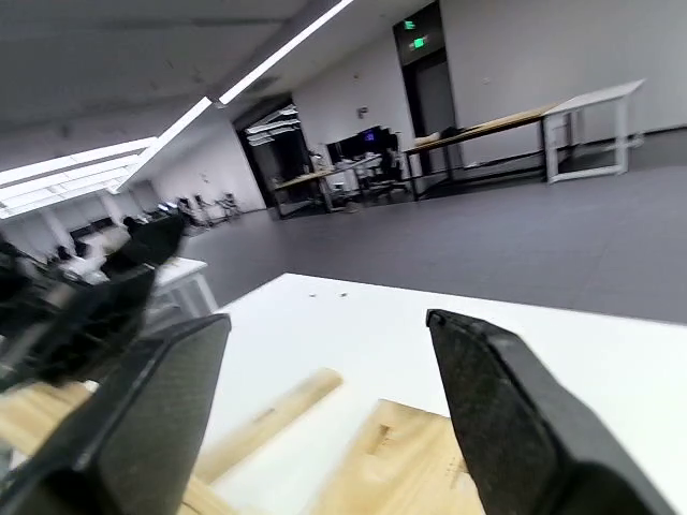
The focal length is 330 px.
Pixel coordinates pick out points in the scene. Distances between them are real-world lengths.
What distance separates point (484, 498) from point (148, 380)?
0.242ft

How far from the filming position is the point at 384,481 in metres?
0.259

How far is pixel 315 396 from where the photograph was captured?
0.419 meters

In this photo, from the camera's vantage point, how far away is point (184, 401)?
71 millimetres

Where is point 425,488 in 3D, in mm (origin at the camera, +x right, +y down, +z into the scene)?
(63, 154, 241)

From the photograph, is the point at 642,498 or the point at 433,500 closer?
the point at 642,498

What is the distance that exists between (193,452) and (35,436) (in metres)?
0.162

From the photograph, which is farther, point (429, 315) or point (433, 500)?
point (433, 500)

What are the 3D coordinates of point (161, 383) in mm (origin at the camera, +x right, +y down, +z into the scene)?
(-35, 20, 64)

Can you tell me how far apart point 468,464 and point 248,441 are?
37.4 cm

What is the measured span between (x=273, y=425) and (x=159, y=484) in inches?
14.52

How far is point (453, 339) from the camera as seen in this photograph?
81 millimetres

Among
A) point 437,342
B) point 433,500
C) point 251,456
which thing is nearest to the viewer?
point 437,342

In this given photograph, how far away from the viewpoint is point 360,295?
63.8 cm

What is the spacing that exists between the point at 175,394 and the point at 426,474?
0.796ft

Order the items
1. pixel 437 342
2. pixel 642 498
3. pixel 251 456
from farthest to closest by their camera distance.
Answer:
1. pixel 251 456
2. pixel 437 342
3. pixel 642 498

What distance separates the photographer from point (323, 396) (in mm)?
414

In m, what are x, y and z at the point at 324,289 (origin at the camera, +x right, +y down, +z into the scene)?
(-0.036, 0.020, 0.722)

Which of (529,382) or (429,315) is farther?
(429,315)

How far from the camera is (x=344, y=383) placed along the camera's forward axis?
426 mm

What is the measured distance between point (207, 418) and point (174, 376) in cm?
2.2

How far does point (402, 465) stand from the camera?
0.872 ft

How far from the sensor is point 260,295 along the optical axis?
2.693 ft
